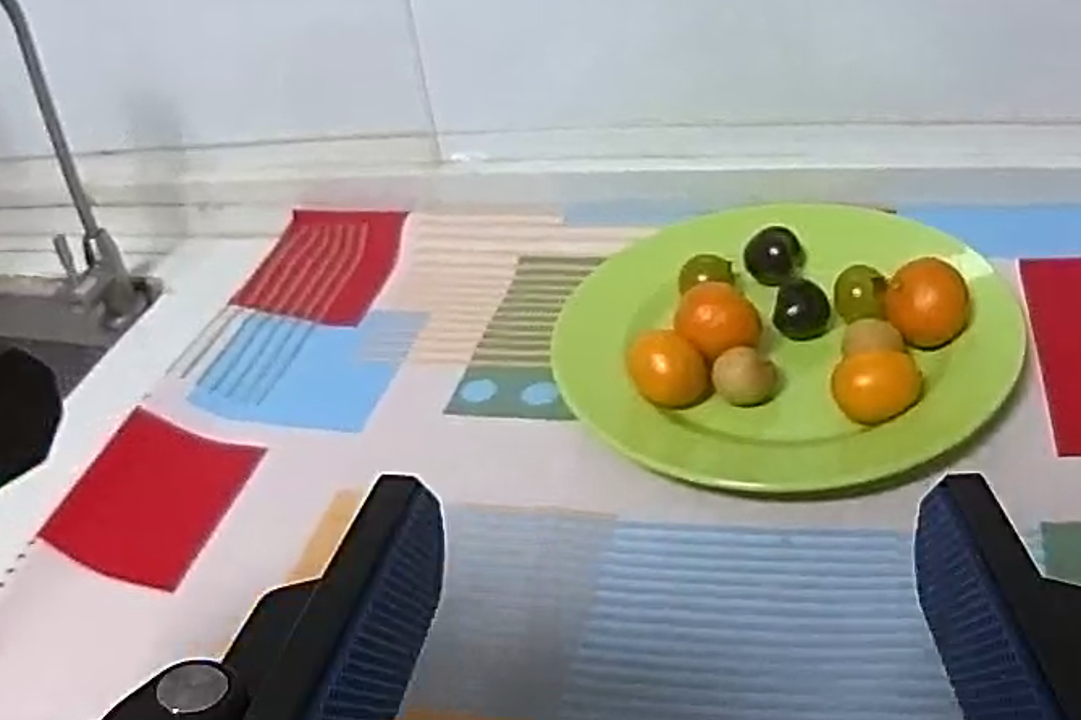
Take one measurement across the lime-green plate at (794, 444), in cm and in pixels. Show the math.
True size ≈ 21.6 cm
Edges: (551, 348), (1026, 348)
Size in pixels = 1026 - 551 = 475 px
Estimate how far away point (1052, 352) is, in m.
0.443
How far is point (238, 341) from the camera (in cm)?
50.4
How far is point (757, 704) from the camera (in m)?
0.301
